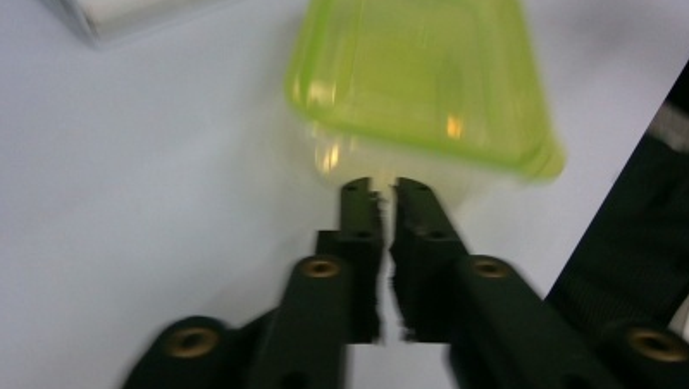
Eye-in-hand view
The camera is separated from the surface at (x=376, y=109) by 20.4 centimetres.
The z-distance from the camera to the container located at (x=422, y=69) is 22.8 centimetres.
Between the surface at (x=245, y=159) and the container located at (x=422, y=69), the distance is 12.3 centimetres.
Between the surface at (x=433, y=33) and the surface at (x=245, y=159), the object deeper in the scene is the surface at (x=433, y=33).
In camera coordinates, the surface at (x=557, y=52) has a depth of 26.6 centimetres.
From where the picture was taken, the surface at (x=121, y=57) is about 19.4 centimetres away.
